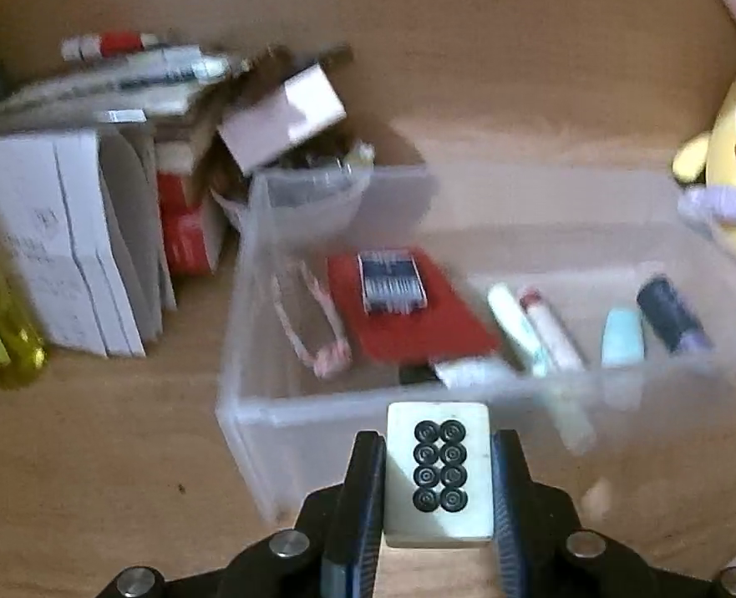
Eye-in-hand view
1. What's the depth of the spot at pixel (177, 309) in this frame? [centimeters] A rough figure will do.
About 31 cm
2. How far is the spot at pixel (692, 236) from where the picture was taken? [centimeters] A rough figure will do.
About 26 cm
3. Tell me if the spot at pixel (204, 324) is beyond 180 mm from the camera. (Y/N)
Y
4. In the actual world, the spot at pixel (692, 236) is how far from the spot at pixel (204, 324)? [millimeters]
About 300 mm
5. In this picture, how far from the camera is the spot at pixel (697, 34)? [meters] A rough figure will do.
About 0.32 m
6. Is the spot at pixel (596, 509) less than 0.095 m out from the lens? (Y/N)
N
